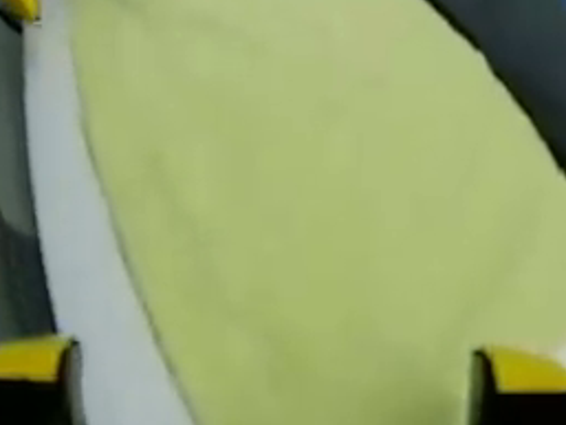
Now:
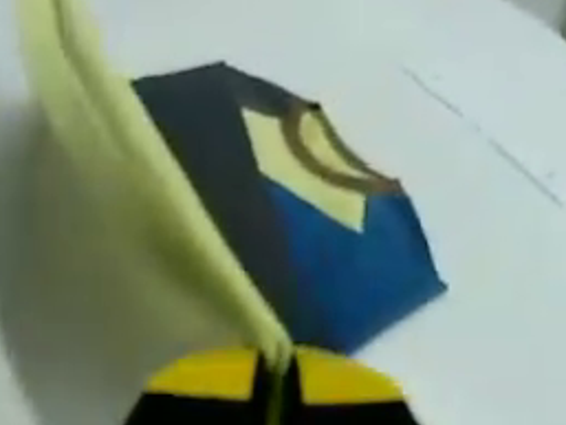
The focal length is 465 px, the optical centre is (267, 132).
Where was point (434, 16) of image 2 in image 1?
out of view
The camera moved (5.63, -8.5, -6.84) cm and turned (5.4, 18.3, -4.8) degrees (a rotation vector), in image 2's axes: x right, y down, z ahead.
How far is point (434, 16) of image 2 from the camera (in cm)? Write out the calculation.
In image 1: out of view, so can't triangulate
Estimated depth ≈ 76.2 cm
